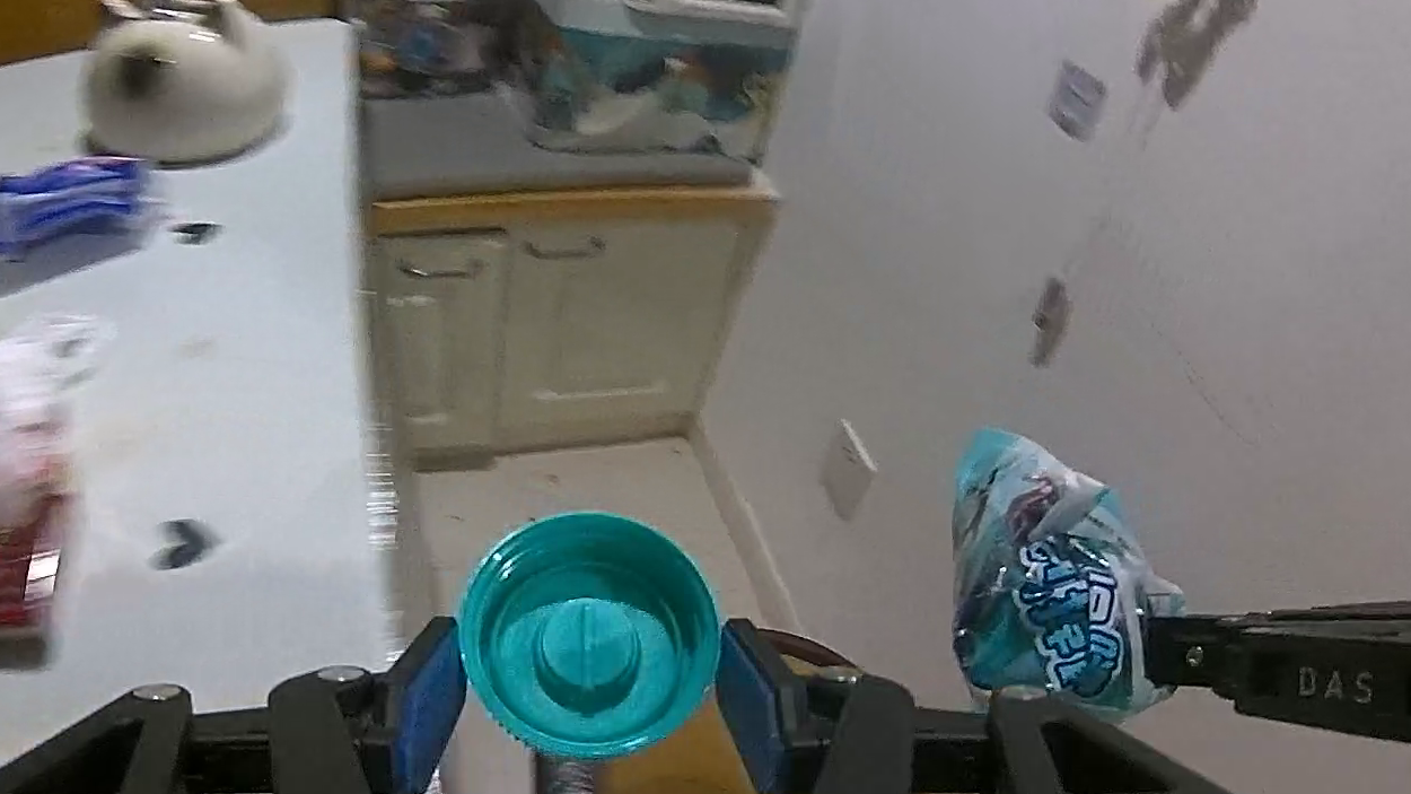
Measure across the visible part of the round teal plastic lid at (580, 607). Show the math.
True size ≈ 4.6 cm
Endpoints: (550, 517), (629, 754)
Size in the image = √((629 − 550)² + (754 − 517)²) = 250 px
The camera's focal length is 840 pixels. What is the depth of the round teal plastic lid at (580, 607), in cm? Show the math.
Depth = focal length × true size ÷ size in the image = 840 × 4.6 ÷ 250 = 15.5 cm
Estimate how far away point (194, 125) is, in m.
0.545
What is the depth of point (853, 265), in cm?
95.5
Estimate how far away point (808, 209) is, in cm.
104.3
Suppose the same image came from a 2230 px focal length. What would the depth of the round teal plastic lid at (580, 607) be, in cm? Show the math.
Depth = focal length × true size ÷ size in the image = 2230 × 4.6 ÷ 250 = 41.0 cm
